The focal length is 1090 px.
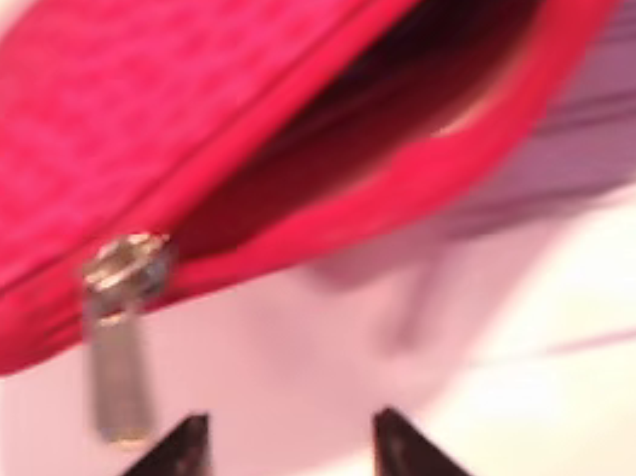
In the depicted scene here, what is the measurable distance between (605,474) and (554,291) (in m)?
0.04

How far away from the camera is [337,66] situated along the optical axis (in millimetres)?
154

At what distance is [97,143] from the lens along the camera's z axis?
0.16m

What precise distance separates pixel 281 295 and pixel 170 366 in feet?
0.09

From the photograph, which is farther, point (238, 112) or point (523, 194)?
point (523, 194)

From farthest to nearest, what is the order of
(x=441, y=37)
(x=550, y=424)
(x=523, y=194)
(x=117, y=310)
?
(x=523, y=194), (x=550, y=424), (x=441, y=37), (x=117, y=310)

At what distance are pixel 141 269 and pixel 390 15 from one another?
49 millimetres

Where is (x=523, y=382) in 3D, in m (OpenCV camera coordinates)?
(0.041, 0.029, 0.221)

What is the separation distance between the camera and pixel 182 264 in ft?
0.51

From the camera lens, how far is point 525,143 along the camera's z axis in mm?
246

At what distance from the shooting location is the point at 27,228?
0.16 m

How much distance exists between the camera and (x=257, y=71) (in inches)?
6.06

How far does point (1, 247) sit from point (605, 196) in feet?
0.44

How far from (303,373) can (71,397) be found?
5.0 centimetres

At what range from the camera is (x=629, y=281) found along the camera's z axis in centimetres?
22.9

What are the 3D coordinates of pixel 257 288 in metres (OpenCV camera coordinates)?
(-0.013, 0.011, 0.236)

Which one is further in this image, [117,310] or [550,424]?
[550,424]

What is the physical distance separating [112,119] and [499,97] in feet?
0.19

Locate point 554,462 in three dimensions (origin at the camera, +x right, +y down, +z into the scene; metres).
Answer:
(0.045, 0.043, 0.213)

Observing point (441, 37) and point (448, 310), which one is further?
point (448, 310)

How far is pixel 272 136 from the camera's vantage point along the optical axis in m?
0.16

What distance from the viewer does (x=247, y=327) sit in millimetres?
232

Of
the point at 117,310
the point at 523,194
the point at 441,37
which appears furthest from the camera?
the point at 523,194
